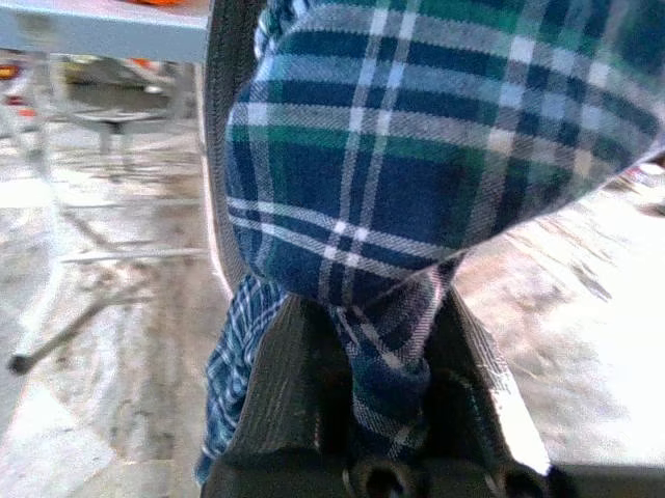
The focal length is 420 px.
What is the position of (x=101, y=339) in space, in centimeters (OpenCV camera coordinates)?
(-54.1, 22.4, 96.9)

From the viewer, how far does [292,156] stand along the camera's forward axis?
0.196 feet

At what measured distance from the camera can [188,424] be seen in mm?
853

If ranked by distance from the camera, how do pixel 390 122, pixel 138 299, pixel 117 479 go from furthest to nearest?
pixel 138 299 → pixel 117 479 → pixel 390 122

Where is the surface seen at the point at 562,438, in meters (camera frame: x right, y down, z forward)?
(0.511, 0.443, 0.957)

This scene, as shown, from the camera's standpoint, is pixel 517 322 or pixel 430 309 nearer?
pixel 430 309

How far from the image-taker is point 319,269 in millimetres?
59

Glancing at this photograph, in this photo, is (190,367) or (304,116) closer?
(304,116)

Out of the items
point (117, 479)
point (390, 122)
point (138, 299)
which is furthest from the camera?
point (138, 299)

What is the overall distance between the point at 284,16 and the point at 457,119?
0.034 m

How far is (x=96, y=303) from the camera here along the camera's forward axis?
3.416 ft

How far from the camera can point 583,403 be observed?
1.041 meters

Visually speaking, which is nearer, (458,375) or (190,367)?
(458,375)

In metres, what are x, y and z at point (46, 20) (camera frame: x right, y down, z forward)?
(-0.308, -0.236, 0.449)

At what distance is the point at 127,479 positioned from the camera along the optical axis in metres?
0.769

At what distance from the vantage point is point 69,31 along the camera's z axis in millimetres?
459

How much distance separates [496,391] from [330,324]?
0.081 ft

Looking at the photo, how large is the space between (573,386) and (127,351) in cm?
108.8

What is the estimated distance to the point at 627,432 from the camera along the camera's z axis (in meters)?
1.002

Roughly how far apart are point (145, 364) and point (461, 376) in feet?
3.330

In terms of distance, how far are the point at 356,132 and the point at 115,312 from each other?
3.705 ft

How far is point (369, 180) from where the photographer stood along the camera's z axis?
0.190 ft

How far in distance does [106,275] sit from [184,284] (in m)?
0.205
